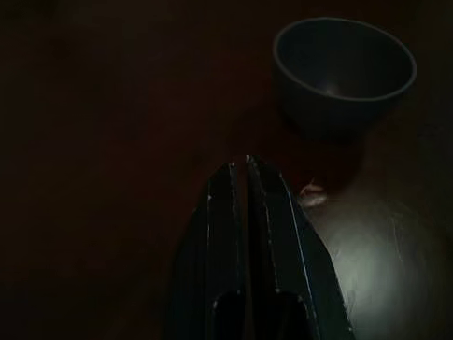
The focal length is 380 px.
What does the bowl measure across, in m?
0.078 m.
